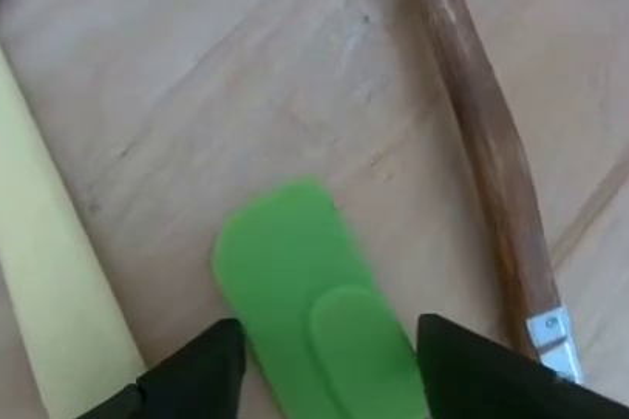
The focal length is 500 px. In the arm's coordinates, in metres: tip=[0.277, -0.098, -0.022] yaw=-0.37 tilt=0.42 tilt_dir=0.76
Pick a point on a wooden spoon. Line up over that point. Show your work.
Wooden spoon: at (482, 164)
Where the gripper would land: (322, 334)
Gap right in the image: about 0.032 m
Gap up in the image: about 0.036 m
Image right, in the arm's axes = (cos(yaw), sin(yaw)) = (cos(-0.37), sin(-0.37)) = (0.932, -0.362)
Image up, in the arm's axes = (-sin(yaw), cos(yaw)) = (0.362, 0.932)
Move = gap right * image right + gap up * image up = 0.032 * (0.932, -0.362) + 0.036 * (0.362, 0.932) = (0.043, 0.022) m
Target = tip + move = (0.277, -0.098) + (0.043, 0.022) = (0.320, -0.076) m
Length of the move = sqrt(0.043^2 + 0.022^2) = 0.048 m
Lined up before moving (within 0.02 m)? 0.048 >= 0.02, so no
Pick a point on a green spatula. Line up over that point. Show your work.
Green spatula: at (311, 336)
Where the gripper would land: (322, 334)
Gap right in the image: about -0.005 m
Gap up in the image: about 0.001 m
Image right, in the arm's axes = (cos(yaw), sin(yaw)) = (cos(-0.37), sin(-0.37)) = (0.932, -0.362)
Image up, in the arm's axes = (-sin(yaw), cos(yaw)) = (0.362, 0.932)
Move = gap right * image right + gap up * image up = -0.005 * (0.932, -0.362) + 0.001 * (0.362, 0.932) = (-0.004, 0.003) m
Target = tip + move = (0.277, -0.098) + (-0.004, 0.003) = (0.273, -0.095) m
Length of the move = sqrt((-0.004)^2 + 0.003^2) = 0.005 m
Lined up before moving (within 0.02 m)? 0.005 < 0.02, so yes
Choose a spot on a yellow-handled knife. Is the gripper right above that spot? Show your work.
Yellow-handled knife: at (33, 257)
Where the gripper would land: (322, 334)
Gap right in the image: about -0.056 m
Gap up in the image: about 0.017 m
Image right, in the arm's axes = (cos(yaw), sin(yaw)) = (cos(-0.37), sin(-0.37)) = (0.932, -0.362)
Image up, in the arm's axes = (-sin(yaw), cos(yaw)) = (0.362, 0.932)
Move = gap right * image right + gap up * image up = -0.056 * (0.932, -0.362) + 0.017 * (0.362, 0.932) = (-0.046, 0.036) m
Target = tip + move = (0.277, -0.098) + (-0.046, 0.036) = (0.231, -0.062) m
Length of the move = sqrt((-0.046)^2 + 0.036^2) = 0.058 m
Lined up (within 0.02 m)? 0.058 >= 0.02, so no
